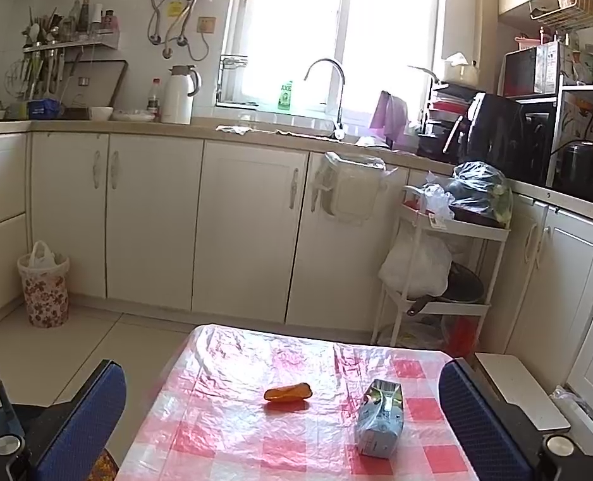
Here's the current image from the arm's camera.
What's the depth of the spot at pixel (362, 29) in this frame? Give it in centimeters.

178.9 cm.

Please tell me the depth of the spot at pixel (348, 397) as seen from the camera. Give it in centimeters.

56.0 cm.

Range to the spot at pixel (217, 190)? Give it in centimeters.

136.2 cm.

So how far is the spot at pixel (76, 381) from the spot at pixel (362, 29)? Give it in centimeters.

201.4 cm.

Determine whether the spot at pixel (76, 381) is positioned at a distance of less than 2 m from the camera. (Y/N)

Y.

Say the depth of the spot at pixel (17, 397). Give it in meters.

0.876 m.

